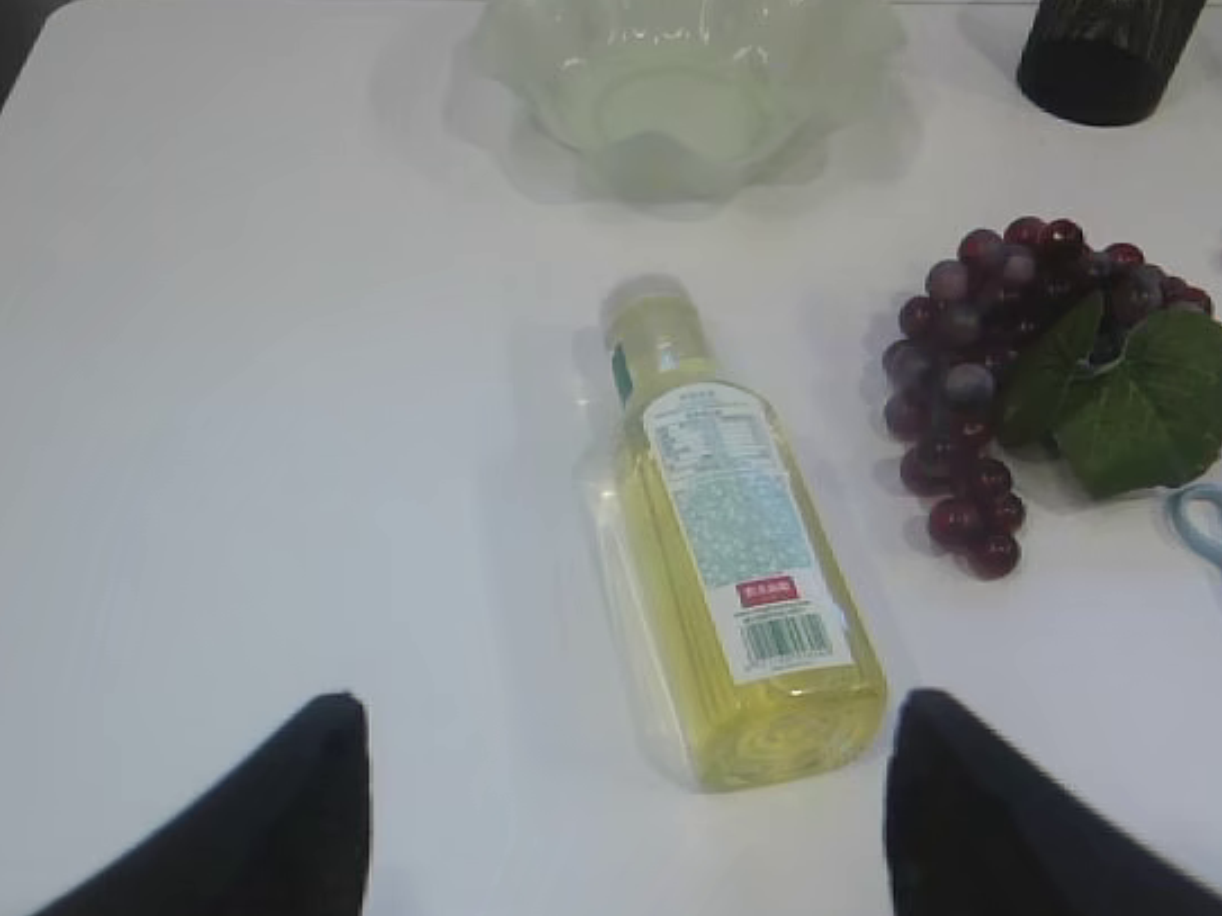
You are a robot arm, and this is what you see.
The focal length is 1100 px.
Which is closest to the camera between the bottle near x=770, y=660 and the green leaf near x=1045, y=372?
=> The bottle.
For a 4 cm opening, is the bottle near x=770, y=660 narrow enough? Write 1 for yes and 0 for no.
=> 0
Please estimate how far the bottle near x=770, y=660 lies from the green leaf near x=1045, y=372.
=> About 7.5 in.
